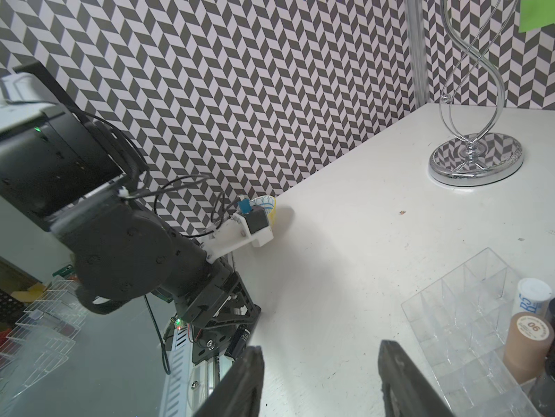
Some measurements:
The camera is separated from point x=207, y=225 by 680 mm.
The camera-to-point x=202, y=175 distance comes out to 629 mm.
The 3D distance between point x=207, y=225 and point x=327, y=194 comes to 348 mm.
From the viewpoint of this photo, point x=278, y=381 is 275 mm away.
